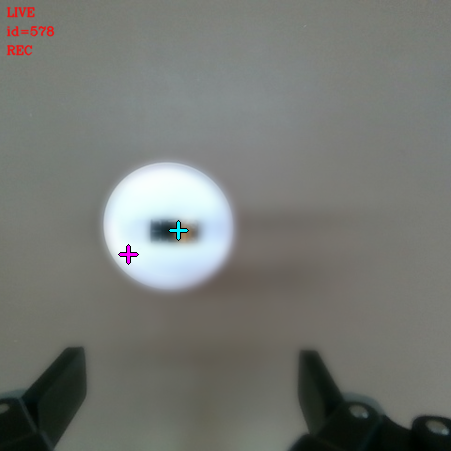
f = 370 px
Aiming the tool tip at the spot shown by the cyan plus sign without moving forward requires 4 centimeters left and 1 centimeter up.
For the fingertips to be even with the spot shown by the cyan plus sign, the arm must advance 35 centimeters.
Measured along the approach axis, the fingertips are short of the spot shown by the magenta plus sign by 38 centimeters.
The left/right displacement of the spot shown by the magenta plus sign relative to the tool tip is 12 centimeters left.
